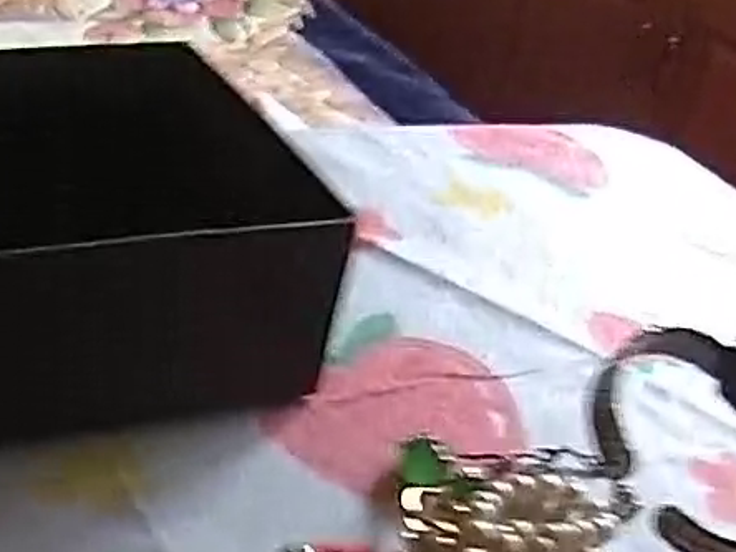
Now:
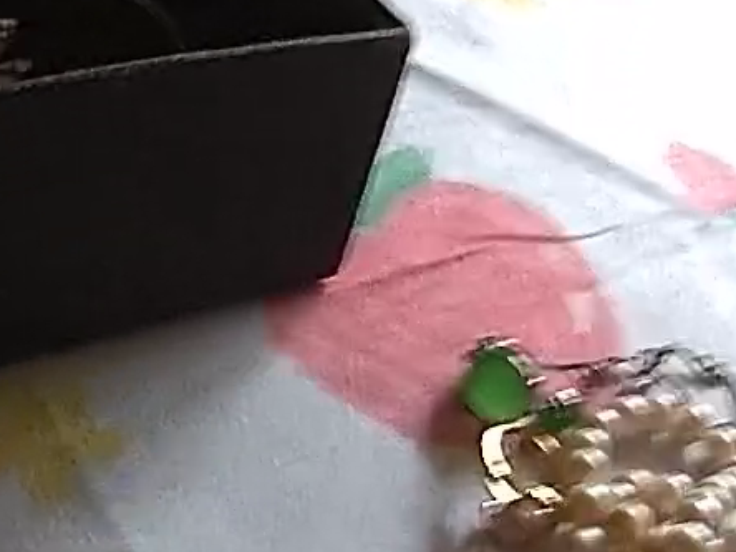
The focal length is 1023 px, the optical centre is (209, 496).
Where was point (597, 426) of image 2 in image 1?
[494, 492]
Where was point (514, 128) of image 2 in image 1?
[466, 301]
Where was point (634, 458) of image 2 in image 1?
[521, 514]
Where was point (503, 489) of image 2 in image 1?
[415, 523]
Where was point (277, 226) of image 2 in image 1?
[271, 351]
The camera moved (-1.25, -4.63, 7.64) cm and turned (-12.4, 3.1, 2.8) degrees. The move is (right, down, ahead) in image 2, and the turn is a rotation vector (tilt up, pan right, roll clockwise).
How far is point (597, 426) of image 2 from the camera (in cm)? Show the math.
Same point in image 1: (494, 492)
Lens distortion: too large to triangulate
Estimated depth ~ 17.4 cm
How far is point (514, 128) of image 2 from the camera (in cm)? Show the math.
Same point in image 1: (466, 301)
Lens distortion: too large to triangulate
Estimated depth ~ 23.3 cm
